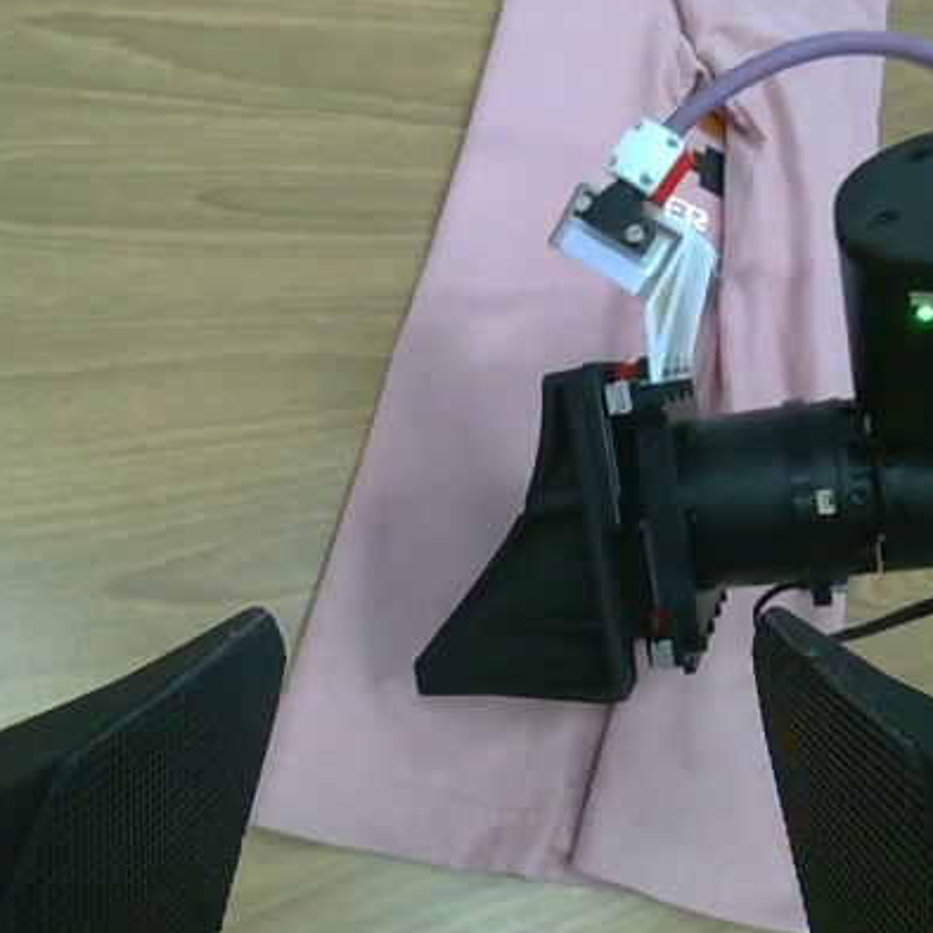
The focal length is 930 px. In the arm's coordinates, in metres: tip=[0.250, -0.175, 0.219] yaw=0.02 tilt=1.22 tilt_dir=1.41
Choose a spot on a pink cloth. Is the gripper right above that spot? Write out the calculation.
Pink cloth: pixel (647, 794)
Spot straight below the gripper: (276, 727)
Gap right in the picture ≈ 0.151 m
Gap up in the picture ≈ -0.022 m
Picture right, in the arm's axes = (cos(yaw), sin(yaw)) = (cos(0.02), sin(0.02)) = (1.000, 0.020)
Picture up, in the arm's axes = (-sin(yaw), cos(yaw)) = (-0.020, 1.000)
Move = gap right × picture right + gap up × picture up = 0.151 × (1.000, 0.020) + (-0.022) × (-0.020, 1.000) = (0.151, -0.019) m
Goal = tip + move = (0.250, -0.175) + (0.151, -0.019) = (0.401, -0.194) m
Length of the move = √(0.151² + (-0.019)²) = 0.152 m
Lined up (within 0.02 m)? 0.152 ≥ 0.02, so no
